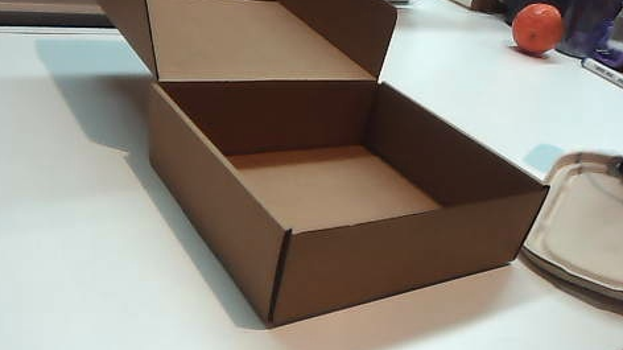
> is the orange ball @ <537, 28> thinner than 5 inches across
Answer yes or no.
Yes
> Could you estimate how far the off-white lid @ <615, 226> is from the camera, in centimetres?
~49.8 centimetres
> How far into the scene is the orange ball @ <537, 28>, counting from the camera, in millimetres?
~947 millimetres
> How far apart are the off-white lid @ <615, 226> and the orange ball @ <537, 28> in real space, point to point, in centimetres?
~55.7 centimetres
